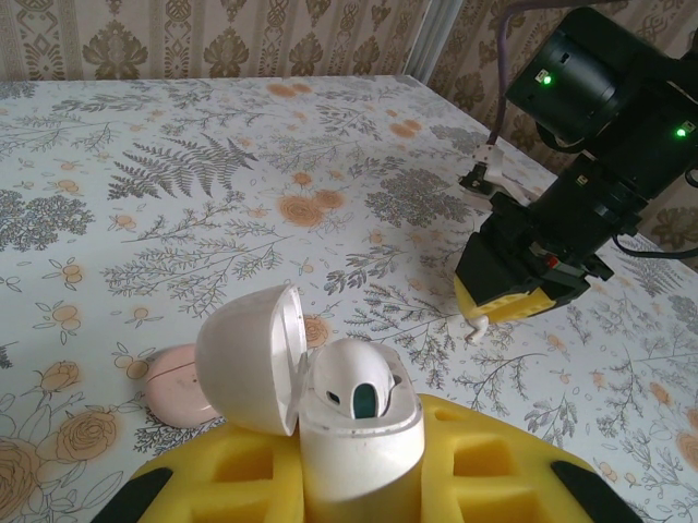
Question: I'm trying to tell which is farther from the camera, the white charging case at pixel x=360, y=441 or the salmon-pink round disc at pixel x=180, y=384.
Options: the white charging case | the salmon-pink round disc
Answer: the salmon-pink round disc

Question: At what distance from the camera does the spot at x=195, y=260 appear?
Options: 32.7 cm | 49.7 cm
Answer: 32.7 cm

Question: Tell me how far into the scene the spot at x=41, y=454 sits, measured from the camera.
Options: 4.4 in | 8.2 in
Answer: 8.2 in

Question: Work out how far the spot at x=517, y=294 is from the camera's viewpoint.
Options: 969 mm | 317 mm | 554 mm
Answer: 317 mm

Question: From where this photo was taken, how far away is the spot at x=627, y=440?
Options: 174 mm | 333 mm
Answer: 333 mm

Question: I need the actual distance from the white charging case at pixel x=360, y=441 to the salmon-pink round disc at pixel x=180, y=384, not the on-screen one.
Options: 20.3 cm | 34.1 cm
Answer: 20.3 cm

